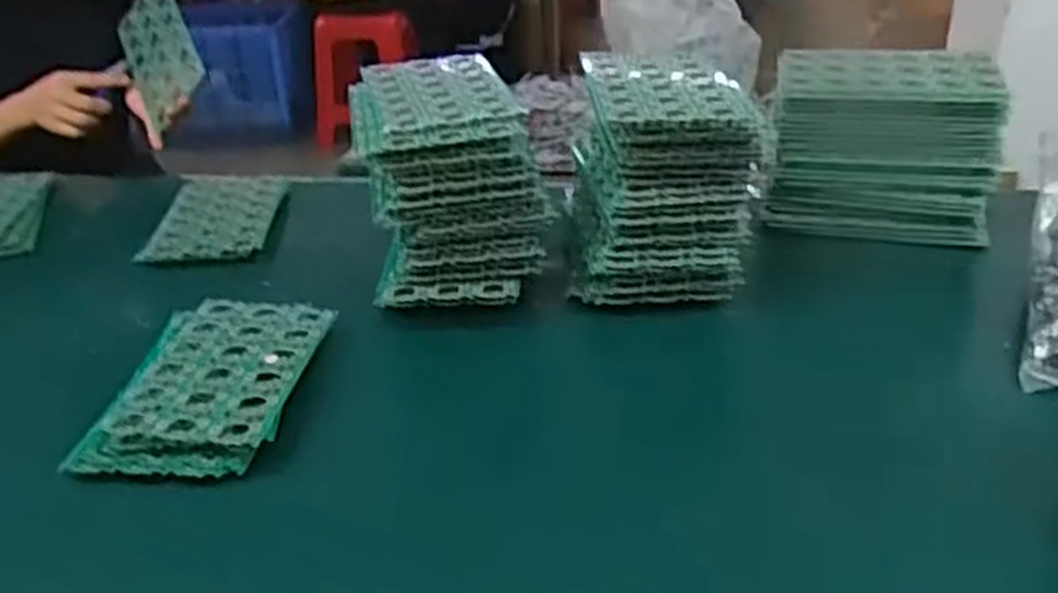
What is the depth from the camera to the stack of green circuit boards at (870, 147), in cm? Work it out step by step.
Edge pixels: (771, 144), (1001, 144)
Real size across the view ≈ 22.8 cm
Size in the image = 1001 − 771 = 230 px
Focal length ≈ 990 px
Distance = focal length × real size / size in the image = 990 × 22.8 / 230 = 98.1 cm
